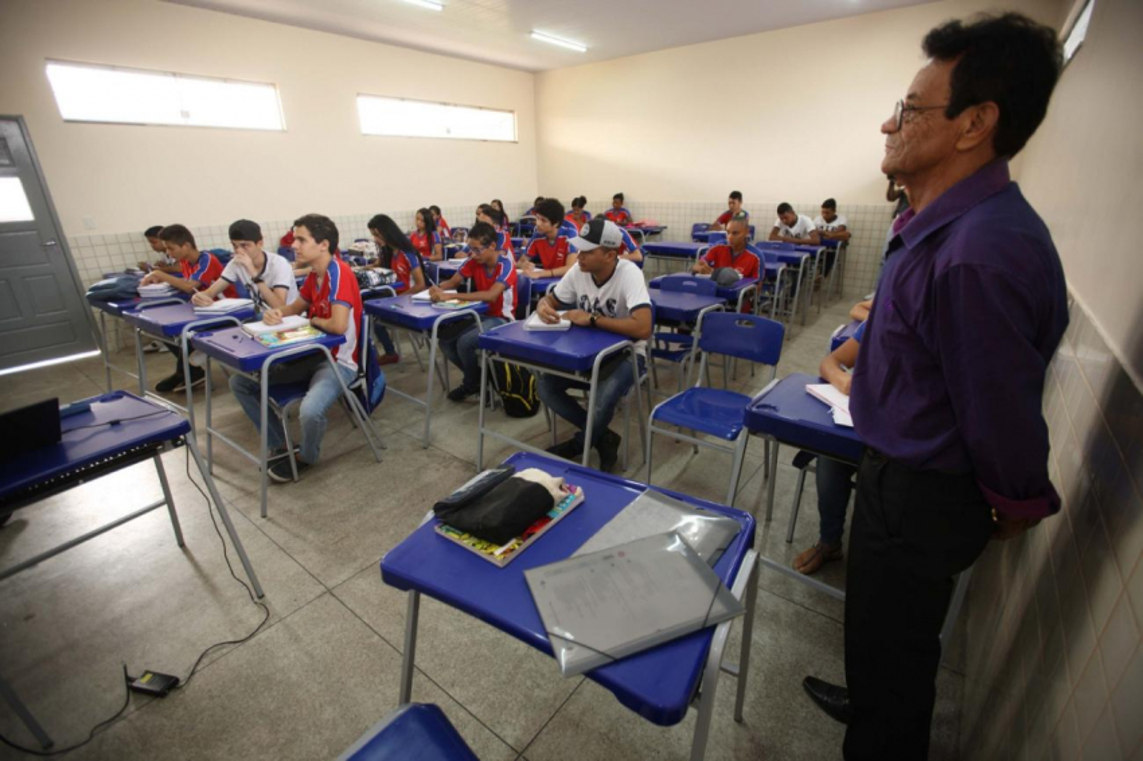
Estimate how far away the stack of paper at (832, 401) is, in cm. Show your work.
Edge pixels: (814, 383), (853, 427)
True size ≈ 17.9 cm
Size in pixels = √((853 - 814)² + (427 - 383)²) = 59 px
Focal length ≈ 500 px
Distance from the camera = focal length × true size / size in pixels = 500 × 17.9 / 59 = 151.7 cm
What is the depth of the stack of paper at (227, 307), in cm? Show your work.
Edge pixels: (194, 311), (252, 301)
True size ≈ 38.5 cm
Size in pixels = √((252 - 194)² + (311 - 301)²) = 59 px
Distance from the camera = focal length × true size / size in pixels = 500 × 38.5 / 59 = 326.3 cm
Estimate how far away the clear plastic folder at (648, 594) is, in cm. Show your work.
Edge pixels: (543, 626), (710, 567)
True size ≈ 30.4 cm
Size in pixels = √((710 - 543)² + (626 - 567)²) = 177 px
Distance from the camera = focal length × true size / size in pixels = 500 × 30.4 / 177 = 85.9 cm
